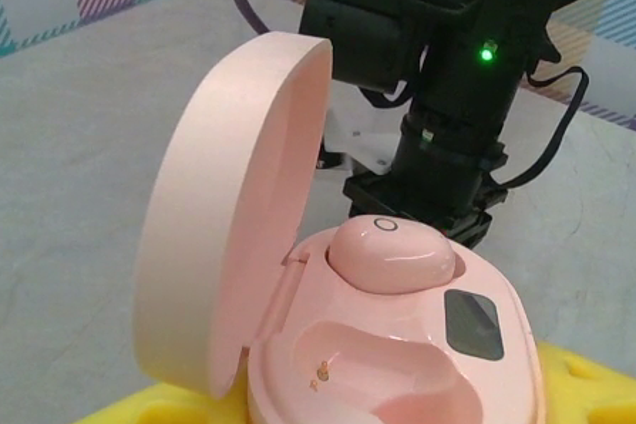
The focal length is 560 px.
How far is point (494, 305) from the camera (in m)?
0.09
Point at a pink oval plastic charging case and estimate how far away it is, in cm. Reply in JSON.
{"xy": [396, 389], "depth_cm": 7.0}
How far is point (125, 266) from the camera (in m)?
0.40
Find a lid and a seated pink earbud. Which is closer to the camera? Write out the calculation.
Lid: at (235, 177), depth ≈ 6.0 cm
Seated pink earbud: at (387, 255), depth ≈ 8.7 cm
Compare the depths: 6.0 < 8.7
Closer to the camera: lid
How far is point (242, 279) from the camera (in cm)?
7.2
